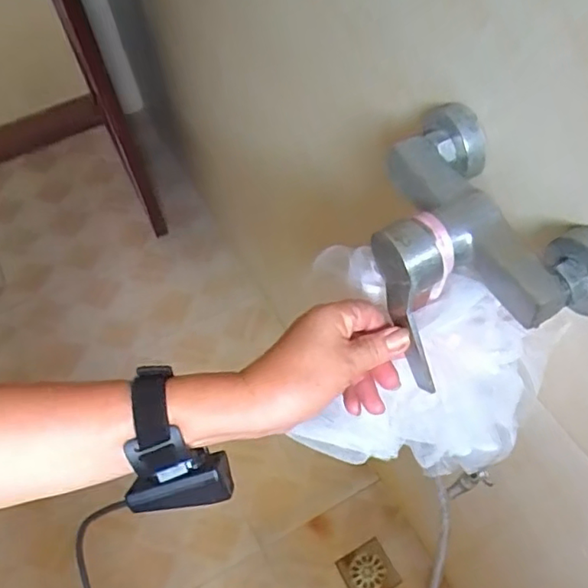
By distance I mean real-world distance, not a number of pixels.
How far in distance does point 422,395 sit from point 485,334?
0.069 metres

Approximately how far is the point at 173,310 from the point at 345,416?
53.44 inches

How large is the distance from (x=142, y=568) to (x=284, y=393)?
3.489 ft

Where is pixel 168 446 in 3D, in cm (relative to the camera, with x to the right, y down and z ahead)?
(-8.0, 9.8, 37.6)

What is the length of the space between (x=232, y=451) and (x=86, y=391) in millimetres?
1041

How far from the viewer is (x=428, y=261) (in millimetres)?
408

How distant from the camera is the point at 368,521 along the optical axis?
4.171 ft

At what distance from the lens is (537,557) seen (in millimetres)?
662

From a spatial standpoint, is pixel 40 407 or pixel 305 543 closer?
pixel 40 407

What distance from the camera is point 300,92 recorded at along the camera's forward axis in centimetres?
121.2

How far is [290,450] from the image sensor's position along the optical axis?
1372 millimetres

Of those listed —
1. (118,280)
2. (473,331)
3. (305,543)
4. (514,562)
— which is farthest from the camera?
(118,280)

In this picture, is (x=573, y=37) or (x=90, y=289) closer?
(x=573, y=37)

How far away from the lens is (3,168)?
200.8 centimetres

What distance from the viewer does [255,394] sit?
0.379m

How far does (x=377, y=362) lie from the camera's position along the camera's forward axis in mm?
420

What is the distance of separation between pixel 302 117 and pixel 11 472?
108.3 cm

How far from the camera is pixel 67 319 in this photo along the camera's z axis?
181.1 centimetres

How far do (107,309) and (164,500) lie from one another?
146.5 cm

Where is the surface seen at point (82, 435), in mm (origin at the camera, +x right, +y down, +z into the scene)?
(-131, 88, 369)

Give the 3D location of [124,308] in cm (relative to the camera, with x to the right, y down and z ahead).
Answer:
(-50.5, 4.5, 179.0)

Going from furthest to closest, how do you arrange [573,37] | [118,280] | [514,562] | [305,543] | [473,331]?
[118,280]
[305,543]
[514,562]
[473,331]
[573,37]
